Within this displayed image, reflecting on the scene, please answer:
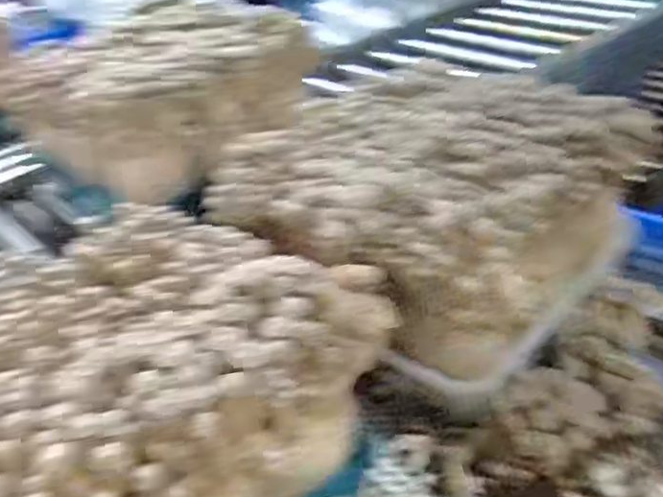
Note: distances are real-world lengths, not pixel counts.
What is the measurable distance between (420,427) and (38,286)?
1.648ft

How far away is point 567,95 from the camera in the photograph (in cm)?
110.7

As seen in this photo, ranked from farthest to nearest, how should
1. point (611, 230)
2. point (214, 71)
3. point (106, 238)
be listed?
point (214, 71), point (611, 230), point (106, 238)

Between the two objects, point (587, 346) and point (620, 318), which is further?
point (620, 318)

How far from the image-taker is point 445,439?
872mm

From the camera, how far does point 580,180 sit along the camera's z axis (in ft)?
3.018

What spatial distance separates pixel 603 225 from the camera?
0.993 metres

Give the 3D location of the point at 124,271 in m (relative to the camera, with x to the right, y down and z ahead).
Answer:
(-0.247, 0.027, 0.832)

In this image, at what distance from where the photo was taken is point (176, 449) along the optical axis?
560 mm

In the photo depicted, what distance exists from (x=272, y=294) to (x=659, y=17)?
235.2 centimetres

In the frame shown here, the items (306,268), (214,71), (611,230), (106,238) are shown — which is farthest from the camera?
(214,71)

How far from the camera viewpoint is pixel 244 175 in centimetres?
100.9

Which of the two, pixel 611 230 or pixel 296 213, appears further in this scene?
pixel 611 230

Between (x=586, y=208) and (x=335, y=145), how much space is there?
363 mm

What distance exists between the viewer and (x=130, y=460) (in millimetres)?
539

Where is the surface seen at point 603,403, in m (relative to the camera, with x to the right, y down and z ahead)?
(0.328, 0.187, 0.859)

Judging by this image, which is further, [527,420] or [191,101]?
[191,101]

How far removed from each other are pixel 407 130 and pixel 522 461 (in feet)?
1.624

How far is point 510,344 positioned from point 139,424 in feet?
1.710

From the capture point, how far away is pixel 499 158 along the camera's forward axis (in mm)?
919

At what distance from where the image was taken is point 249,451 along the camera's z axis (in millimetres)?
614

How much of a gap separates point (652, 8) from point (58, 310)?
8.018 feet

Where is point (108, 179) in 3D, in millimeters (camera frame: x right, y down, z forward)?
(-385, -119, 1205)
